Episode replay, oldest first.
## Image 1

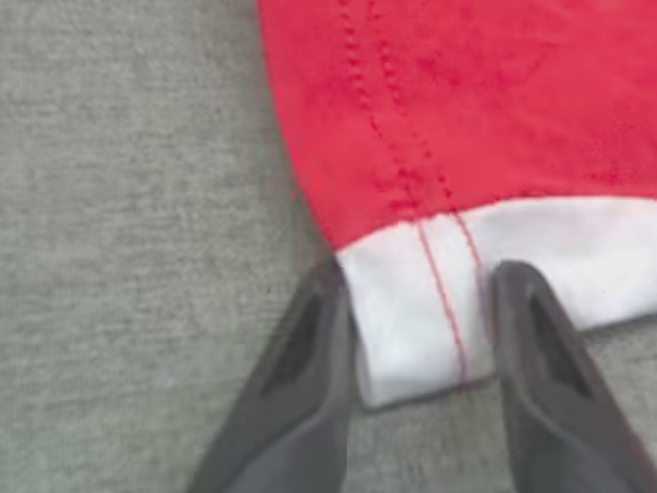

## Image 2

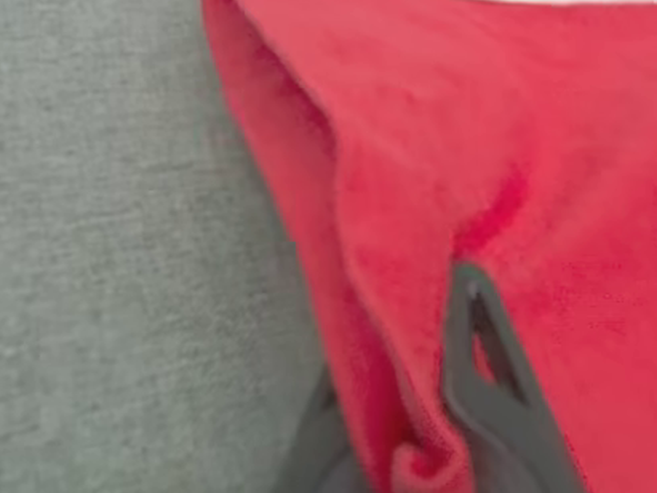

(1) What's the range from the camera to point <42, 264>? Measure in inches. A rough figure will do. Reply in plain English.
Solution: Estimated at 5 in.
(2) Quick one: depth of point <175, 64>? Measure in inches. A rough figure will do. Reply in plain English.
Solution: Somewhere near 7 in.
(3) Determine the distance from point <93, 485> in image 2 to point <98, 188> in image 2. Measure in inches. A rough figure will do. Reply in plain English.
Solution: Just about 2 in.
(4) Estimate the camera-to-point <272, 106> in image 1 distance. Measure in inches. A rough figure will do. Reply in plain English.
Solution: I'd estimate 5 in.
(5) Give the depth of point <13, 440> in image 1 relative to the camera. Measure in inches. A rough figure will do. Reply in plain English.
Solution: It's roughly 4 in from the lens.
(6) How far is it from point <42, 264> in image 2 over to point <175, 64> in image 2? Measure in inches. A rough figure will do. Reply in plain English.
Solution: About 2 in apart.
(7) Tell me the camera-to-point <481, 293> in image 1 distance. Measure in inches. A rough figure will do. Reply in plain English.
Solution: It's 4 in away.
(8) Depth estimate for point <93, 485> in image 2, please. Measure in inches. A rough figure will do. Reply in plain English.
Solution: Point <93, 485> in image 2 sits about 5 in away.
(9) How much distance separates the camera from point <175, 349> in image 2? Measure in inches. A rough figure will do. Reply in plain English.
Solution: 5 in, roughly.
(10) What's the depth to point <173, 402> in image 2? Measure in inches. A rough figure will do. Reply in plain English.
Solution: Somewhere near 5 in.
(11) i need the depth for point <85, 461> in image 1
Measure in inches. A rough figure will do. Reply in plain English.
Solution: Maybe 4 in.
